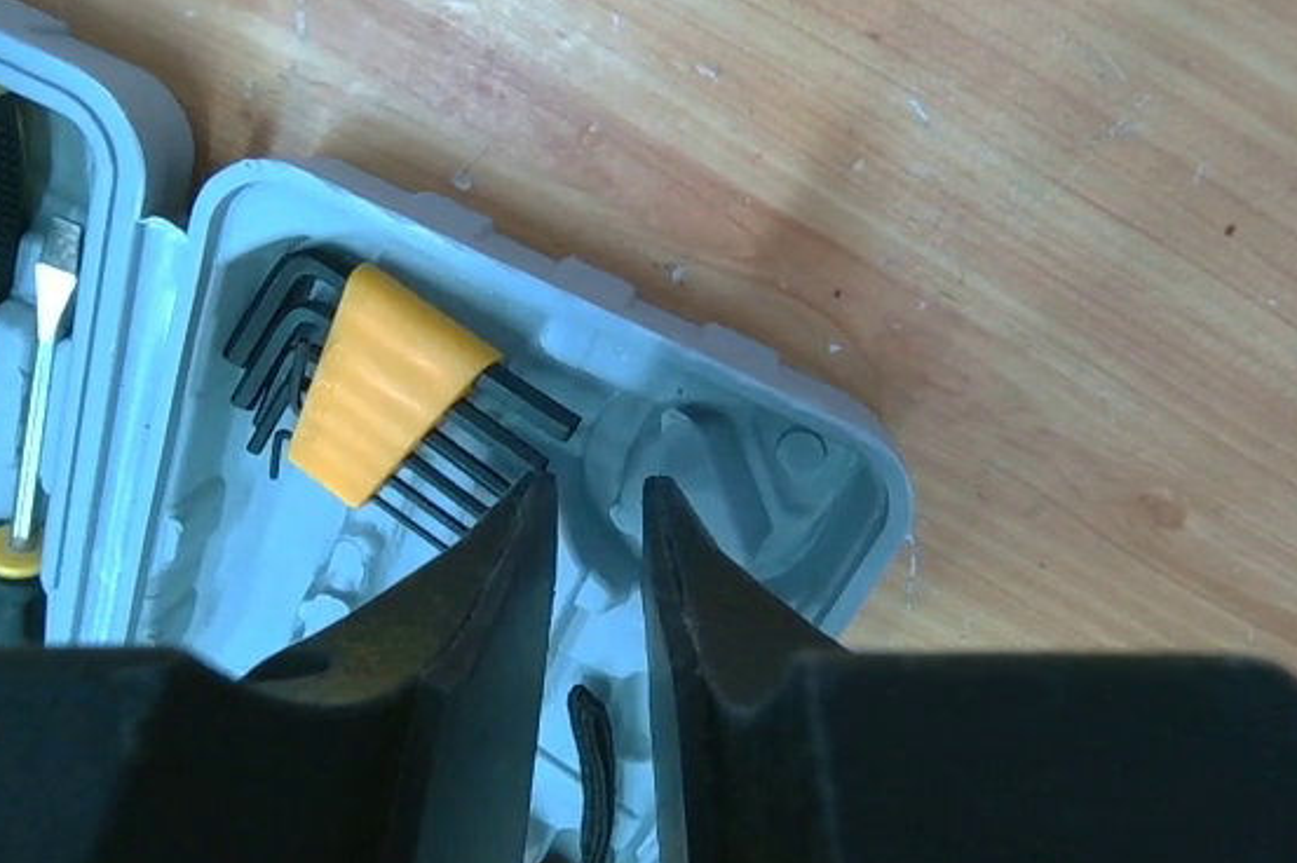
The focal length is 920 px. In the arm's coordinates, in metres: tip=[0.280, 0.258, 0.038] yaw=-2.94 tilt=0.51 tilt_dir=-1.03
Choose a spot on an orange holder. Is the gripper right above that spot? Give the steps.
Orange holder: pixel (381, 385)
Going straight down, the gripper lands at: (609, 470)
Offset right in the picture ~ -0.036 m
Offset up in the picture ~ 0.017 m
Picture right, in the arm's axes = (cos(yaw), sin(yaw)) = (cos(-2.94), sin(-2.94)) = (-0.980, -0.200)
Picture up, in the arm's axes = (-sin(yaw), cos(yaw)) = (0.200, -0.980)
Move = offset right * picture right + offset up * picture up = -0.036 * (-0.980, -0.200) + 0.017 * (0.200, -0.980) = (0.039, -0.009) m
Target = tip + move = (0.280, 0.258) + (0.039, -0.009) = (0.319, 0.249) m
Length of the move = sqrt(0.039**2 + (-0.009)**2) = 0.040 m
Lined up (within 0.02 m)? 0.040 >= 0.02, so no
